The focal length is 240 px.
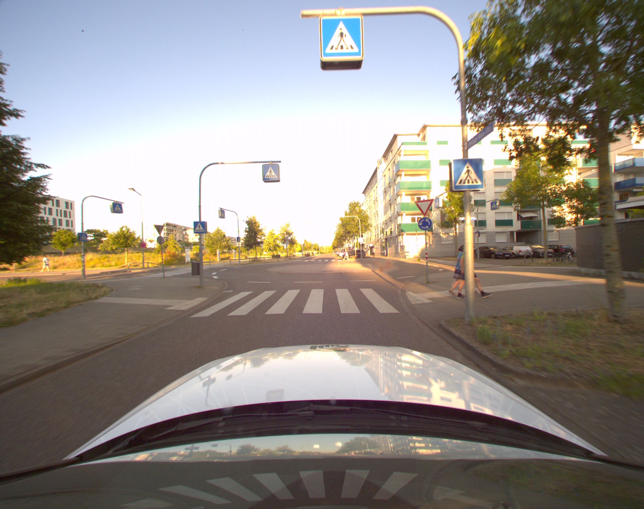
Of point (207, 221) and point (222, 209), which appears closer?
point (207, 221)

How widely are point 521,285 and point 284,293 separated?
8364 mm

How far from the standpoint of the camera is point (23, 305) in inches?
287

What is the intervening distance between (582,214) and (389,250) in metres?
23.8

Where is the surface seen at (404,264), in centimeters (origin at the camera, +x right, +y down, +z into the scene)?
(739, 110, 2278)

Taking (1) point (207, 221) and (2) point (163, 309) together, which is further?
(1) point (207, 221)

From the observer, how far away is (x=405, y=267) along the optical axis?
67.2 ft

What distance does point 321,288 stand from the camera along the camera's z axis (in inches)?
420

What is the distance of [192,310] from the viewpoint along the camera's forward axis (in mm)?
7107

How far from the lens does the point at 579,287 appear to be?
722 centimetres

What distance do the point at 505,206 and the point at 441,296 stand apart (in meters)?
34.5

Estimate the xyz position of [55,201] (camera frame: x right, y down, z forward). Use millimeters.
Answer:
(-9954, -1878, 8849)

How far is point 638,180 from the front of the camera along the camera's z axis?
34.2 m

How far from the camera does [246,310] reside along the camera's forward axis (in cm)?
677

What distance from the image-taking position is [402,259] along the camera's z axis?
30793mm

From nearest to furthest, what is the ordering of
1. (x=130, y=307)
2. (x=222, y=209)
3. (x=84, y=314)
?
(x=84, y=314) < (x=130, y=307) < (x=222, y=209)

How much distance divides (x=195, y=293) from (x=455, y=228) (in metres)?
27.3

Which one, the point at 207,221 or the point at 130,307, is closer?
the point at 130,307

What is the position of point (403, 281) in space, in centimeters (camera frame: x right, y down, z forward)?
(373, 137, 1170)

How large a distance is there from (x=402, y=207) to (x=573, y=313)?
2920 cm

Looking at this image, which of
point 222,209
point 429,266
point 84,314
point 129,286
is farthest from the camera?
point 222,209

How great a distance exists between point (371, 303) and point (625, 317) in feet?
16.2

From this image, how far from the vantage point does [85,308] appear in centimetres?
696
